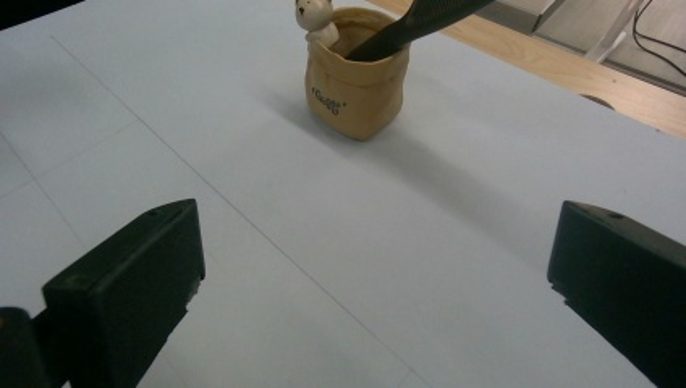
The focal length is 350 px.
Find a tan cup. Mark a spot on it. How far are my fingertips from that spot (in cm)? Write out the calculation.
Where the fingertips would meet: pixel (370, 220), depth ≈ 11.2 cm
Tan cup: pixel (353, 89), depth ≈ 25.5 cm
Forward = object depth - fingertip depth = 25.5 - 11.2 = 14.3 cm
Right of the fingertips ≈ 0.0 cm
Down from the fingertips ≈ -8.5 cm
Total distance = √(forward² + right² + down²) = √(14.3² + 0.0² + (-8.5)²) = 16.6 cm
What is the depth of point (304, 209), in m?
0.262
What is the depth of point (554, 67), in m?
0.390
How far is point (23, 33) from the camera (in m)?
0.400
